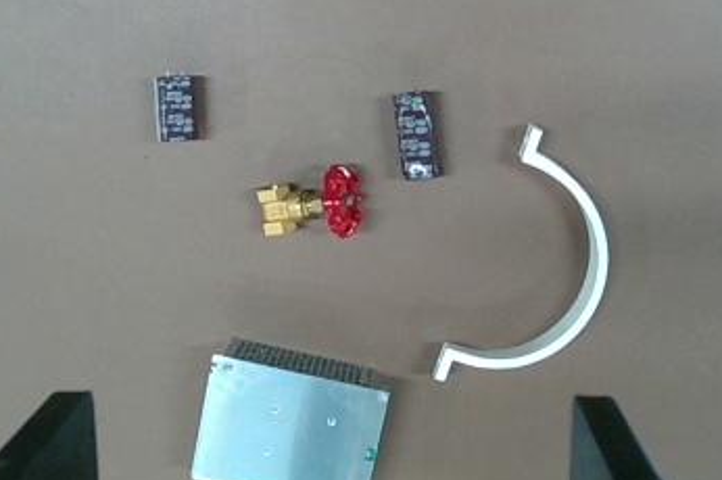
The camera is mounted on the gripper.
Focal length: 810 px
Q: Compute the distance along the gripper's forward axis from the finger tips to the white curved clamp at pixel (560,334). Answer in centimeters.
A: Approximately 41.1 centimeters.
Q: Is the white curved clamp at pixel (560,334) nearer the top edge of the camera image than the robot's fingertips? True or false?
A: True.
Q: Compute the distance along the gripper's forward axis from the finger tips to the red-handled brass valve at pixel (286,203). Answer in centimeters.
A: Approximately 41.3 centimeters.
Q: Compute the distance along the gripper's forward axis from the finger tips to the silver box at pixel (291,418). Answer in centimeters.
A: Approximately 40.1 centimeters.
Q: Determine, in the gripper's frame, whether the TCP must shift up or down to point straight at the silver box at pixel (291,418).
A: Shift down.
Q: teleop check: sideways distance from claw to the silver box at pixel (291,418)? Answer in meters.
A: Something like 0.057 meters left.
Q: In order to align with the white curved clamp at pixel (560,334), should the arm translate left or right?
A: Right, that's it.
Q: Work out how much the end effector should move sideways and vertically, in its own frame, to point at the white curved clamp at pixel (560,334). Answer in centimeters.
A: Move 13.7 centimeters right and 11.9 centimeters down.
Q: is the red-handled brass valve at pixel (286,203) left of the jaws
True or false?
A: true
